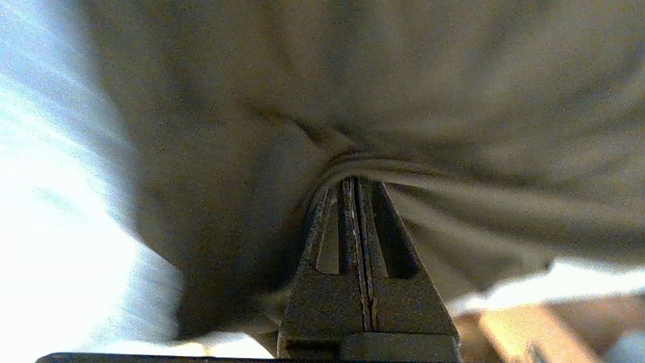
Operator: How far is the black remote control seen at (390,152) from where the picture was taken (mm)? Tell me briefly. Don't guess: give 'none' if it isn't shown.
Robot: none
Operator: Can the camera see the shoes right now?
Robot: No.
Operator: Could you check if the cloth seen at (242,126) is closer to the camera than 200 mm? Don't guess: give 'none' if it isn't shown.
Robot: Yes.
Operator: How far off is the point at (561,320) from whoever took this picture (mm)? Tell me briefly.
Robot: Approximately 1182 mm.
